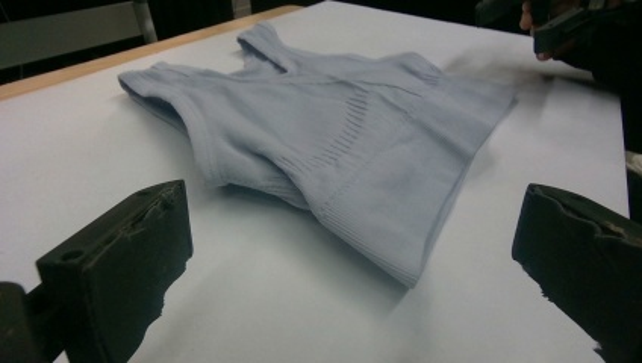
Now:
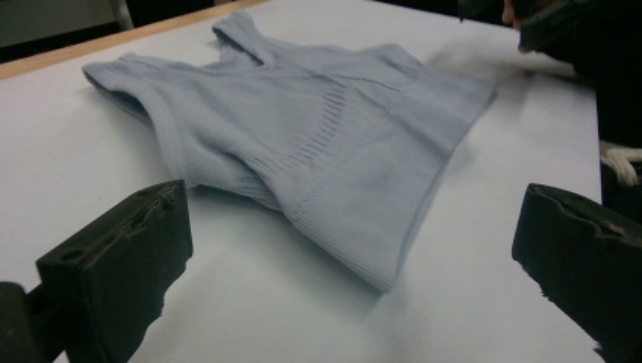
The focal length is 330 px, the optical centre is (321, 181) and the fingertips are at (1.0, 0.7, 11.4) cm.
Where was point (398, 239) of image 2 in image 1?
[422, 238]
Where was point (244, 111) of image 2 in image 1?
[271, 114]
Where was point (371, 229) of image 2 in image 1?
[396, 227]
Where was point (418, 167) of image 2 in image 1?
[440, 169]
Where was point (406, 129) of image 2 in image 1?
[428, 132]
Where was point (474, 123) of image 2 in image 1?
[495, 127]
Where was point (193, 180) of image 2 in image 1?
[223, 179]
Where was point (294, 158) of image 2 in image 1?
[320, 158]
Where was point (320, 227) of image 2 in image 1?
[346, 223]
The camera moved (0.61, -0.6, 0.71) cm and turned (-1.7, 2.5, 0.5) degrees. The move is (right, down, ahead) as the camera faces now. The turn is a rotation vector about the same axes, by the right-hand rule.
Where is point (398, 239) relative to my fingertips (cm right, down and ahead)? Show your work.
Match in image 1: (422, 238)
Lens distortion: small
With the camera's turn undone = (422, 238) rotated by (1.7, -2.5, -0.5) degrees = (406, 227)
Parallax in y = 227 − 239 = -12 px
Pixels from centre = 227 − 181 = 46 px
Depth = (focal length × move down − pixels from centre × move ahead) / parallax = (330 × (-0.6) − 46 × 0.71) / (-12) = (-198 − 32.66) / (-12) = -230.66 / (-12) = 19.2 cm
Right of the camera = (x − centre x) × depth / focal length = (398 − 321) × 19.2 / 330 = 4.5 cm
Down from the camera = (y − centre y) × depth / focal length = (239 − 181) × 19.2 / 330 = 3.4 cm
From the fingertips = (right, down, depth) − fingertips = (4.5, 3.4, 19.2) − (1.0, 0.7, 11.4) = (3.5, 2.7, 7.8) cm
Would closing now pinch that exact spot? no
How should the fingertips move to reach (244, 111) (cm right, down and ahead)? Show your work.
Match in image 1: (271, 114)
Lens distortion: small
With the camera's turn undone = (271, 114) rotated by (1.7, -2.5, -0.5) degrees = (255, 104)
Parallax in x = 255 − 244 = 11 px
Pixels from centre = 255 − 321 = -66 px
Depth = (focal length × move right − pixels from centre × move ahead) / parallax = (330 × 0.61 − (-66) × 0.71) / 11 = (201.3 − (-46.86)) / 11 = 248.16 / 11 = 22.6 cm
Right of the camera = (x − centre x) × depth / focal length = (244 − 321) × 22.6 / 330 = -5.3 cm
Down from the camera = (y − centre y) × depth / focal length = (111 − 181) × 22.6 / 330 = -4.8 cm
From the fingertips = (right, down, depth) − fingertips = (-5.3, -4.8, 22.6) − (1.0, 0.7, 11.4) = (-6.3, -5.5, 11.2) cm
Would closing now pinch that exact spot? no
